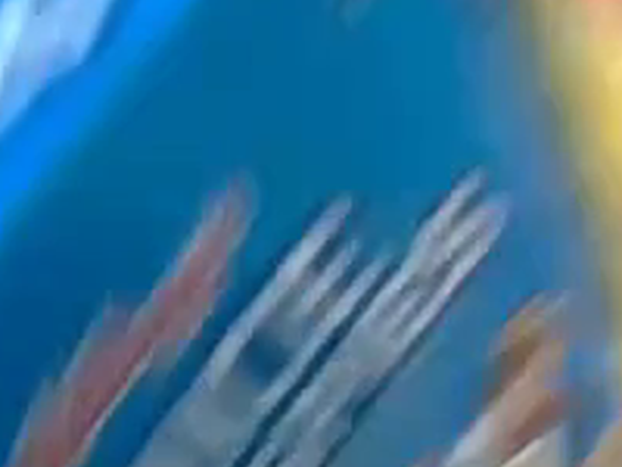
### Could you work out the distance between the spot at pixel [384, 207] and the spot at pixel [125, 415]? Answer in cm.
roughly 3 centimetres

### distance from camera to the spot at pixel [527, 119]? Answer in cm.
roughly 11 centimetres

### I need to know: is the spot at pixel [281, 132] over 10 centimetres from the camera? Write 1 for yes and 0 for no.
0

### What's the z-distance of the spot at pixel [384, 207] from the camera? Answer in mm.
roughly 96 millimetres

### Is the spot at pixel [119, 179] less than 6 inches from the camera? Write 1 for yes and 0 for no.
1

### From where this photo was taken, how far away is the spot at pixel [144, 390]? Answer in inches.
roughly 3 inches

